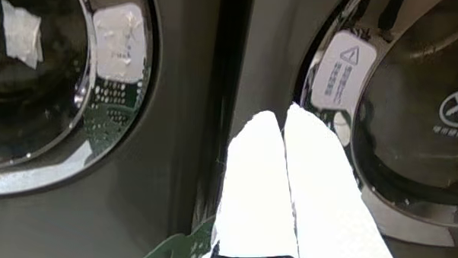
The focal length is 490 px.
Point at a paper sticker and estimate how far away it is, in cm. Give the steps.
Pixel: (349, 55)
Edges: (319, 64), (363, 82)
Span in pixels = sqrt((363 - 319)^2 + (82 - 64)^2) = 48 px
True span: about 5.2 cm
Distance from the camera = focal length * true span / span in pixels = 490 * 5.2 / 48 = 53.1 cm
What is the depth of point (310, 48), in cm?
51.6
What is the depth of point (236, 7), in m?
0.546
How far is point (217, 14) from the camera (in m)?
0.548
